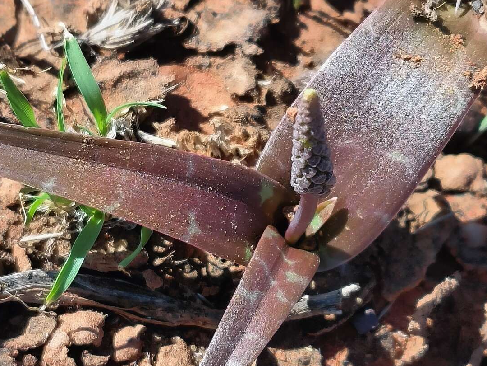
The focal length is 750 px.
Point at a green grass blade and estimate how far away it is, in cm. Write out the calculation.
Pixel: (87, 84)
Edges: (67, 35), (106, 133)
Span in pixels = √((106 - 67)² + (133 - 35)²) = 105 px
Real span ≈ 2.0 cm
Depth = focal length · real span / span in pixels = 750 · 2.0 / 105 = 14.3 cm
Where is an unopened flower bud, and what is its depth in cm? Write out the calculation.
Pixel: (310, 148)
Edges: (307, 89), (312, 194)
Span in pixels = √((312 - 307)² + (194 - 89)²) = 105 px
Real span ≈ 1.5 cm
Depth = focal length · real span / span in pixels = 750 · 1.5 / 105 = 10.7 cm
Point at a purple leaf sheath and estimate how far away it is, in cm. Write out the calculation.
Pixel: (388, 110)
Edges: (321, 266), (446, 5)
Span in pixels = √((446 - 321)² + (266 - 5)²) = 289 px
Real span ≈ 5.3 cm
Depth = focal length · real span / span in pixels = 750 · 5.3 / 289 = 13.8 cm
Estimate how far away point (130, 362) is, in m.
0.141
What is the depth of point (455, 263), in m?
0.162
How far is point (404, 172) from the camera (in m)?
0.136
